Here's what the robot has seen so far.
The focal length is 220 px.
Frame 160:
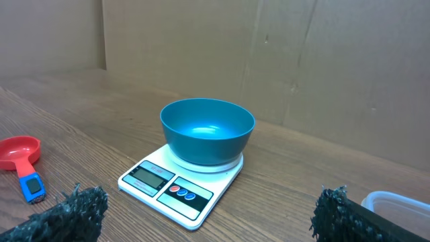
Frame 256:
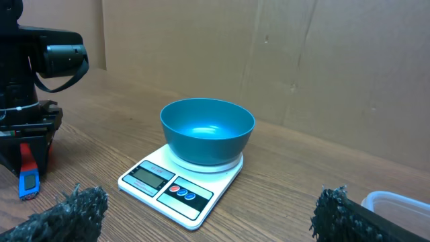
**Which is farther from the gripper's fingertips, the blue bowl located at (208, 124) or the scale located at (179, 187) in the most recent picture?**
The blue bowl

